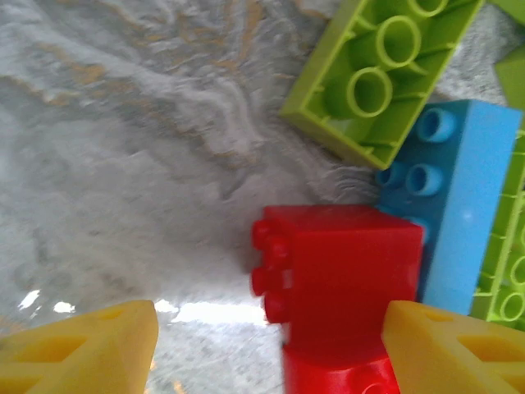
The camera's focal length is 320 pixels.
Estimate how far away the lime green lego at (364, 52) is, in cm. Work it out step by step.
True size: about 3.5 cm
Endpoints: (326, 30), (432, 90)
Size in the image = sqrt((432 - 326)^2 + (90 - 30)^2) = 122 px
Depth = focal length * true size / size in the image = 320 * 3.5 / 122 = 9.2 cm
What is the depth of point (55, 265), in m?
0.095
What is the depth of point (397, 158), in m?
0.108
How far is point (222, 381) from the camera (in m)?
0.117
